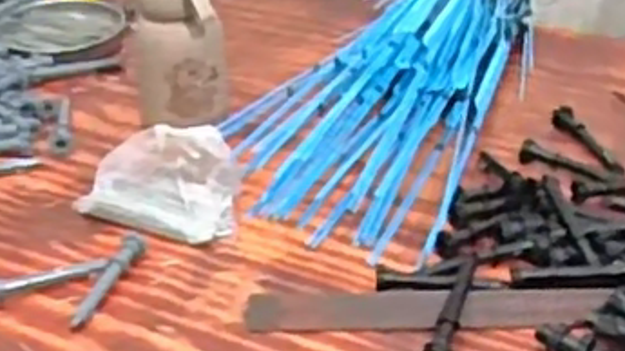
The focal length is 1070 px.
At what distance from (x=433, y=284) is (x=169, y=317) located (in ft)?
0.616

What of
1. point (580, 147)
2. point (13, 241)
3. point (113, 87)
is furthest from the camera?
point (113, 87)

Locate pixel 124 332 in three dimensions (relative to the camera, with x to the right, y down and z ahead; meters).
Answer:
(-0.130, 0.108, 0.740)

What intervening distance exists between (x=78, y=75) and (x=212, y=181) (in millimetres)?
279

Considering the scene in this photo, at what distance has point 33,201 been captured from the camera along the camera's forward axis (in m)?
0.867

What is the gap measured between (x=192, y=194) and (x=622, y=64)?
472 mm

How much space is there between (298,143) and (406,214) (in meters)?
0.111

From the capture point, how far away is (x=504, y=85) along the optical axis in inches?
39.49

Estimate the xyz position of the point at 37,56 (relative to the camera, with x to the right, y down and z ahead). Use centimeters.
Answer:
(-26.8, -11.6, 104.5)

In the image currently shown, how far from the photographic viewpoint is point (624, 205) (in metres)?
0.844

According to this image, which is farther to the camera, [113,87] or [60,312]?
[113,87]

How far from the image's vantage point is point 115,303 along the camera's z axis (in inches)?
30.09

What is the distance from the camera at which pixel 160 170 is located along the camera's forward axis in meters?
0.835

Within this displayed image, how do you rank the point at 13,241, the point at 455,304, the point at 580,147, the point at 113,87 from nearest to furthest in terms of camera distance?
the point at 455,304, the point at 13,241, the point at 580,147, the point at 113,87

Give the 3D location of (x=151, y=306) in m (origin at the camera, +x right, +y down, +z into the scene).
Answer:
(-0.114, 0.093, 0.760)

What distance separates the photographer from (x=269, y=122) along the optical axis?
911 millimetres

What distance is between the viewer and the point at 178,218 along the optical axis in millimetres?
820

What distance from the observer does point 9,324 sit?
2.442 ft

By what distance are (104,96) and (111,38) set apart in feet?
0.376

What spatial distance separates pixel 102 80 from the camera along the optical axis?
104.1cm

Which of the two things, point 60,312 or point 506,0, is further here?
point 506,0

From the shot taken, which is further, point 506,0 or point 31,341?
point 506,0

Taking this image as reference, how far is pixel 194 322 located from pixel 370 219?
172 millimetres
